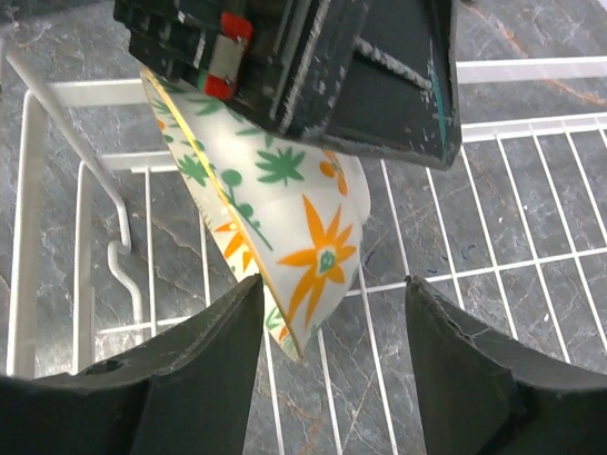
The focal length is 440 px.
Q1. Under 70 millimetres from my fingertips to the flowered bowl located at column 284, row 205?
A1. yes

